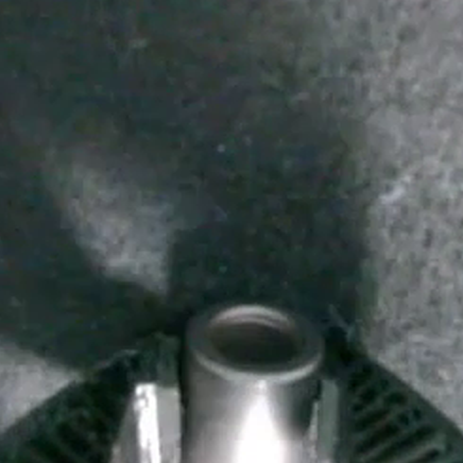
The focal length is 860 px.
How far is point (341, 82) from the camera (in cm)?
11.7
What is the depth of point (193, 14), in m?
0.113
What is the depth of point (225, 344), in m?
0.121
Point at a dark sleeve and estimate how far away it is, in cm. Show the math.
Position in the image: (244, 441)
Edge pixels: (181, 431), (303, 444)
Size in the image = sqrt((303 - 181)^2 + (444 - 431)^2) = 123 px
Real size ≈ 1.7 cm
Distance from the camera = focal length * real size / size in the image = 860 * 1.7 / 123 = 11.9 cm
